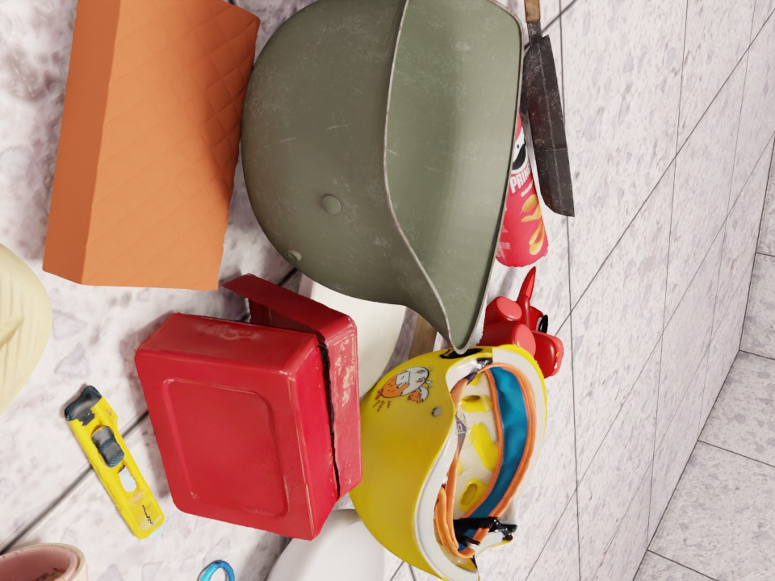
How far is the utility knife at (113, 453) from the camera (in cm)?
52.4
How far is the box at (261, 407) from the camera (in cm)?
53.4
